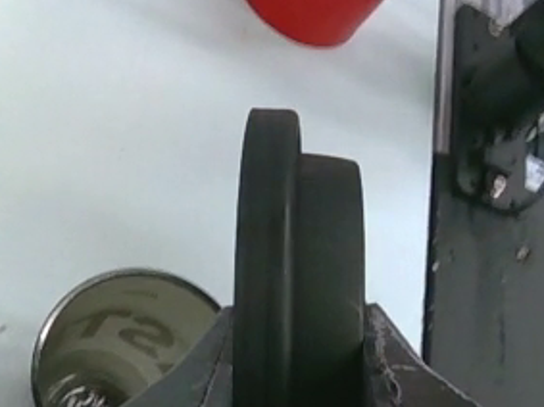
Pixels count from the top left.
I wonder if the lid at <298, 265> is further away from the camera than the surface at <248, 33>. True or false? Answer: False.
Not the pixel distance, the real one: how far is the lid at <298, 265> from the surface at <516, 125>? No need to be exact. Answer: 50 cm.
Is the surface at <120, 73> out past 60 cm from the camera? True or false? Answer: False.
